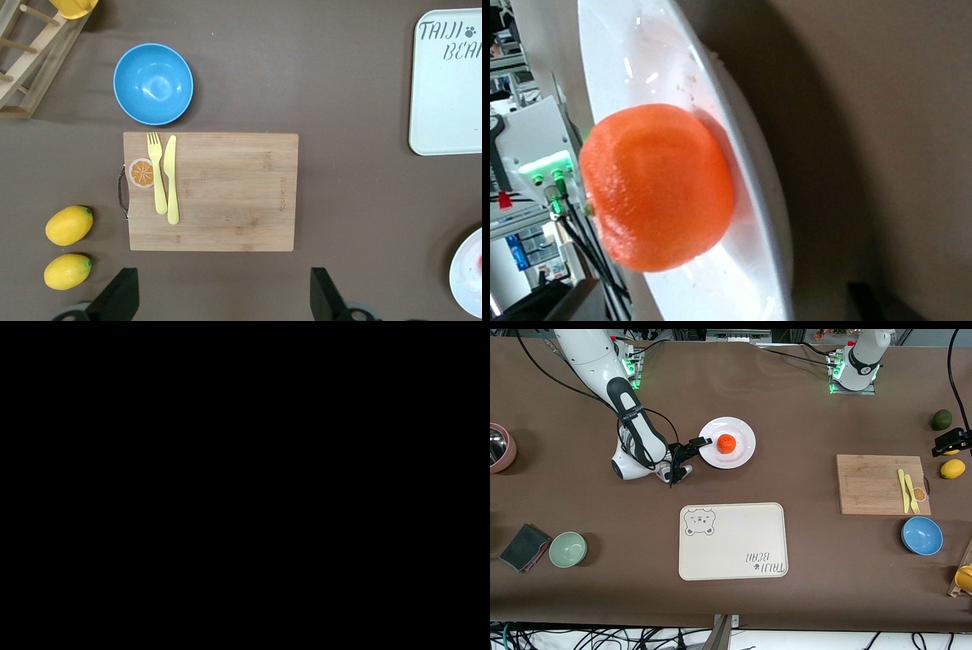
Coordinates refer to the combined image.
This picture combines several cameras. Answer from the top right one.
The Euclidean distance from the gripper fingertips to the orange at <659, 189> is 47mm.
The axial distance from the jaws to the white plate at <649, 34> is 64mm.
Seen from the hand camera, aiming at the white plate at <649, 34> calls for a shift up.
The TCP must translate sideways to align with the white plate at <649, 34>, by 39mm left.
